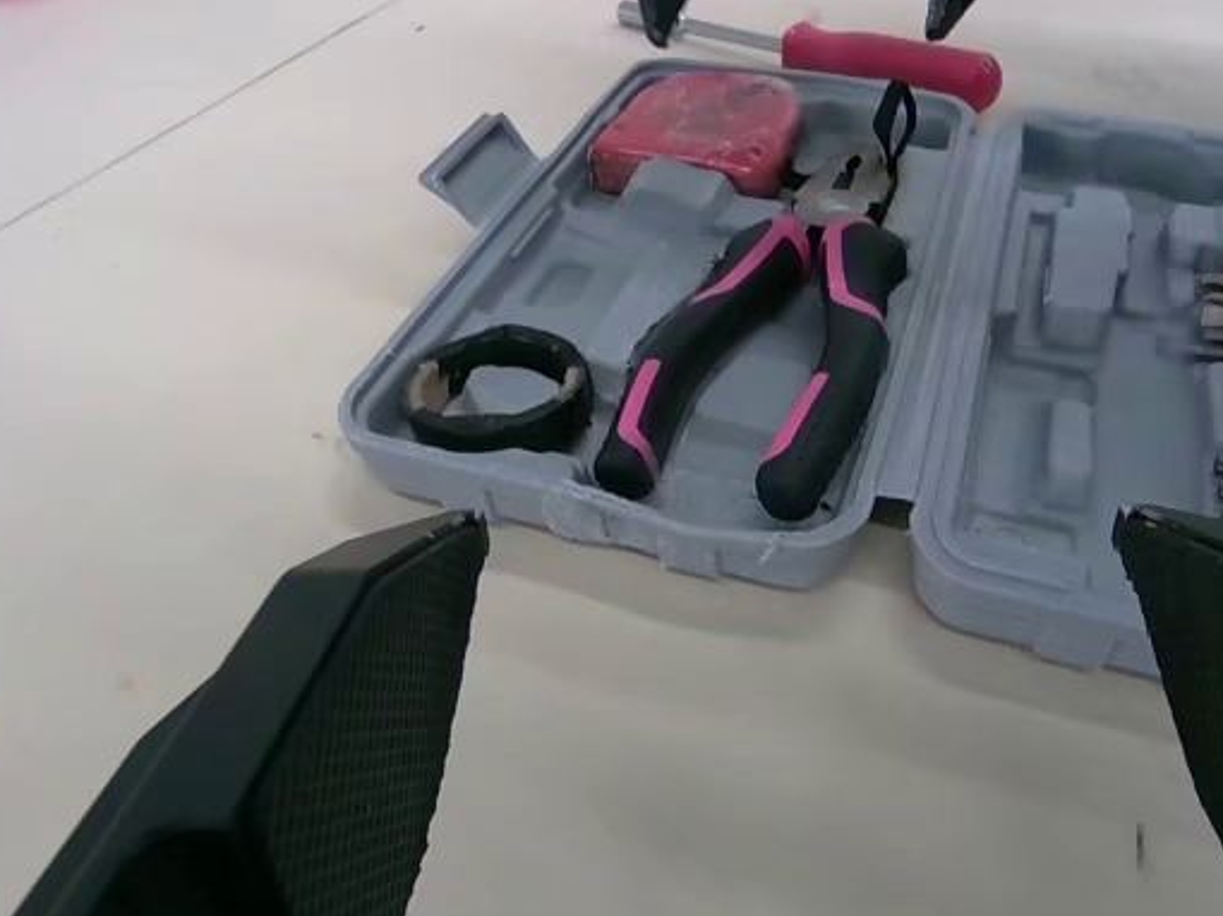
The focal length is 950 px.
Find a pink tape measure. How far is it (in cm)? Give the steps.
Position in the image: (694, 130)
Opposite edges: (603, 129), (797, 135)
Apparent size = √((797 - 603)² + (135 - 129)²) = 194 px
Physical size ≈ 6.0 cm
Depth = focal length × physical size / apparent size = 950 × 6.0 / 194 = 29.4 cm
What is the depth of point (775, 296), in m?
0.246
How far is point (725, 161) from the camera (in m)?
0.279
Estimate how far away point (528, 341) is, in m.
0.227
